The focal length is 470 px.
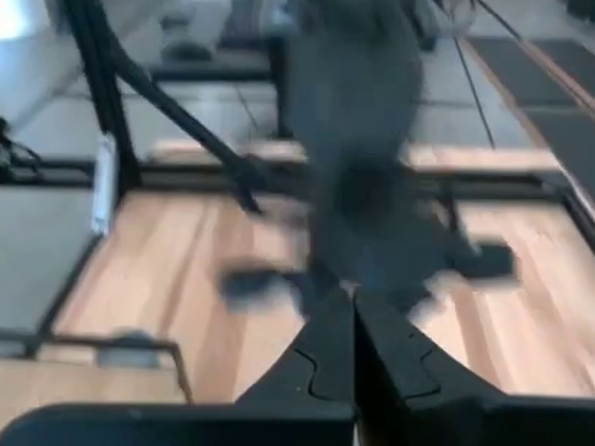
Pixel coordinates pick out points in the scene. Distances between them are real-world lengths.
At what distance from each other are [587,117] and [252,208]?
128.83 inches

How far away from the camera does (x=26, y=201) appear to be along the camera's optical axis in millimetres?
2200

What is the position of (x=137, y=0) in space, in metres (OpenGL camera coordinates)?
(-1.401, 1.954, -4.117)

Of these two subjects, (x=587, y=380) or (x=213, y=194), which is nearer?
(x=587, y=380)

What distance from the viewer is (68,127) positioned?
2781 millimetres

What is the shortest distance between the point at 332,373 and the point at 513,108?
12.070ft

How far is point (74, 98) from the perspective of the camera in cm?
311.4

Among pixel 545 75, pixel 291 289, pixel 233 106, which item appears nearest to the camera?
pixel 291 289

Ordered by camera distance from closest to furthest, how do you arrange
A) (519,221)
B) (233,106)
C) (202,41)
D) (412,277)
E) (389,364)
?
(389,364), (412,277), (519,221), (202,41), (233,106)

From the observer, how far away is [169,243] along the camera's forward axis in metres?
0.697

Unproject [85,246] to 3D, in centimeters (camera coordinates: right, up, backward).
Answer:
(-31.1, -3.4, -68.7)

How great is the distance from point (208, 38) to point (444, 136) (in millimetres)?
2073

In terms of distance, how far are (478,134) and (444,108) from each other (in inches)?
16.58

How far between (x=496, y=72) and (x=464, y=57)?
0.427m

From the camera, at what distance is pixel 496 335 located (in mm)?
561

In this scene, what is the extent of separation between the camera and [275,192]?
800mm

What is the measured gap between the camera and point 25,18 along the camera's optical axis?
12.864ft

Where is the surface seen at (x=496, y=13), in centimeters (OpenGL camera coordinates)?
(220.8, 232.7, -517.6)

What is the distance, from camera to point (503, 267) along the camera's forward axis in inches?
11.62

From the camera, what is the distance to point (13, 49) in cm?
392.2

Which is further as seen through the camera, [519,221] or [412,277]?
[519,221]

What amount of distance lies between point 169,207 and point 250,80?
558 mm
